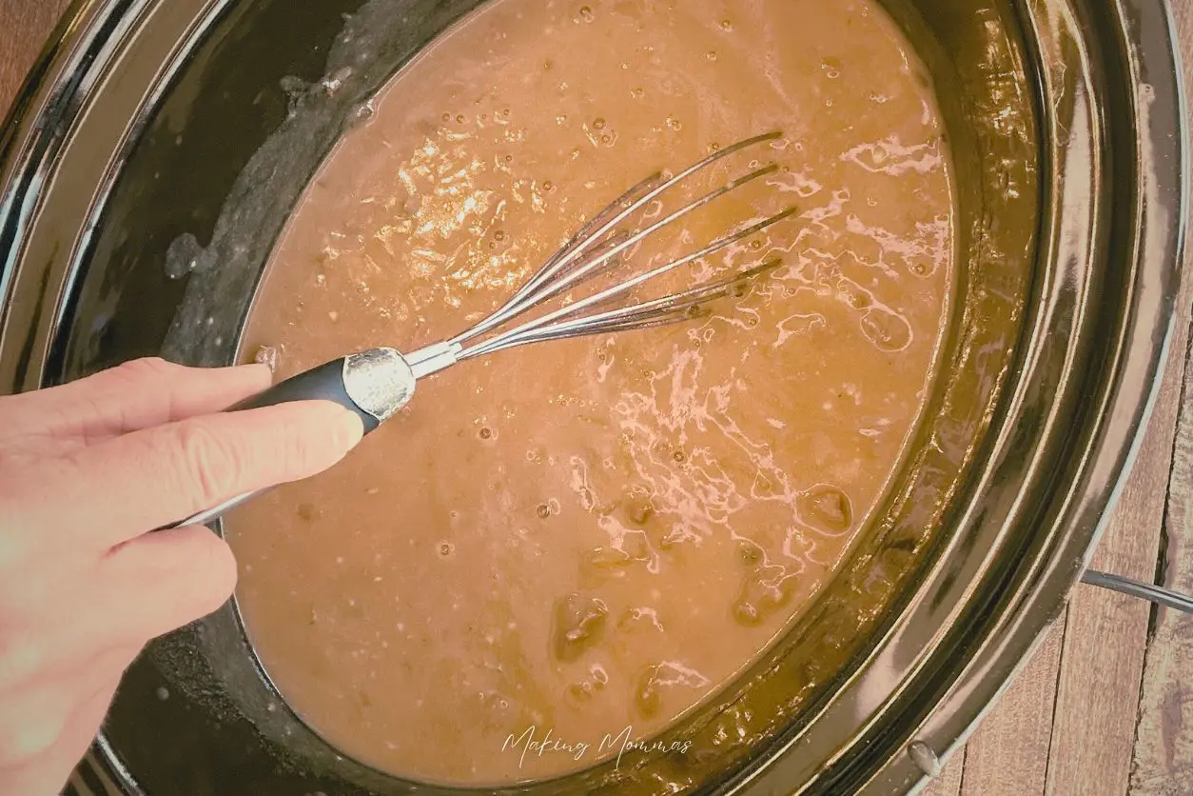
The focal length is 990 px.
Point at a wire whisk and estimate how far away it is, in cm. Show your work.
Pixel: (551, 281)
Endpoints: (174, 524), (794, 208)
Apparent size = √((794 - 174)² + (524 - 208)²) = 696 px
Real size ≈ 21.0 cm
Depth = focal length × real size / apparent size = 990 × 21.0 / 696 = 29.9 cm
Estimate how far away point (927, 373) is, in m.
0.329
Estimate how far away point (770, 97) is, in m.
0.325
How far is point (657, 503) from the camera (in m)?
0.320
